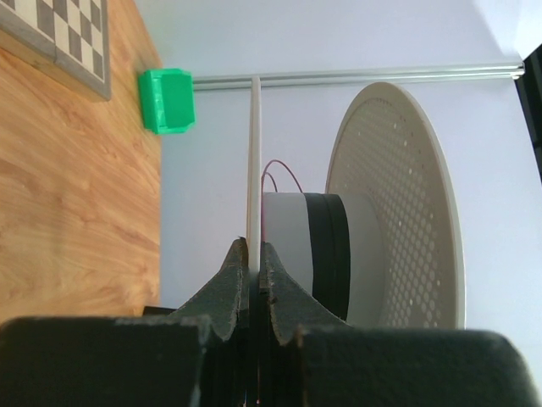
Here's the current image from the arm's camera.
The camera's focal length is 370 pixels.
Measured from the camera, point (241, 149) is 0.933 metres away.
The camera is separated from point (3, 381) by 0.029 metres.
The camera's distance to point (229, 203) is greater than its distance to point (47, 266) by 0.531 metres.
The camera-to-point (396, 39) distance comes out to 0.876 metres.
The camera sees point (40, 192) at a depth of 0.356 metres.
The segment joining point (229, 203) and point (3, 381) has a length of 0.868 metres.
